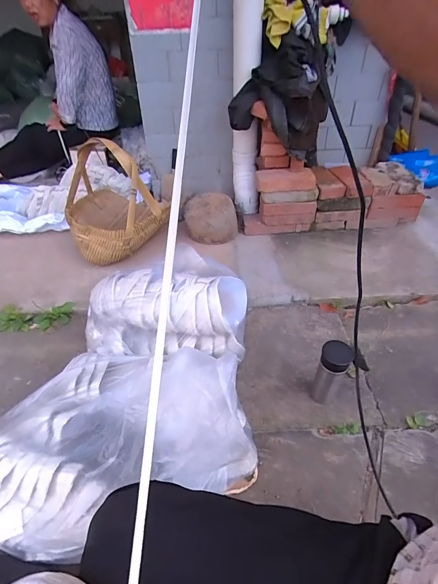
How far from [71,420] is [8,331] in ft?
2.16

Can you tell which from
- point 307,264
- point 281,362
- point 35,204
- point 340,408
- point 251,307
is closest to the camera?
point 340,408

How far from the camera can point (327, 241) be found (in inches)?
60.59

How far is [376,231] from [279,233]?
17.15 inches

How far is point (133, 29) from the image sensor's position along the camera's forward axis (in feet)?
4.28

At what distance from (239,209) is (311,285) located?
581 millimetres

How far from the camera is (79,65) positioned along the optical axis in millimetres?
1572

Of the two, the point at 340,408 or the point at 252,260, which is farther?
the point at 252,260

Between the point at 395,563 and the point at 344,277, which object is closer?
the point at 395,563

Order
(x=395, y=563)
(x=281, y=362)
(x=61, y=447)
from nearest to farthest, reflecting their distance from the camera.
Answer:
(x=395, y=563) < (x=61, y=447) < (x=281, y=362)

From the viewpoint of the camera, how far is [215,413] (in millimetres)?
683

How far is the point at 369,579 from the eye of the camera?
1.128 ft

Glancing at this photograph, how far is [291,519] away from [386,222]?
1442 millimetres

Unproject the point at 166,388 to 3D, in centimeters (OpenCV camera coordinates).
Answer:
(-11.6, 21.4, 73.9)

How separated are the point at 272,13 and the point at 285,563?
1524 mm

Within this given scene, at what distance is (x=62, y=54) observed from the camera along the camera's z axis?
153.8cm

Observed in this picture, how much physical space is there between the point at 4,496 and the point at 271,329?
0.84 m

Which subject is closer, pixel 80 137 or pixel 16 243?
pixel 16 243

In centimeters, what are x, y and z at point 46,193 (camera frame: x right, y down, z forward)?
(-84.7, -48.7, 164.4)

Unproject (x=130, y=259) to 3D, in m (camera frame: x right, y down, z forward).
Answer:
(-0.372, -0.136, 1.407)

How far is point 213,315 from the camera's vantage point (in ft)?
2.88

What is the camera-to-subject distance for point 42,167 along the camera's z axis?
6.646 ft

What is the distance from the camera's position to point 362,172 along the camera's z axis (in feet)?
4.84
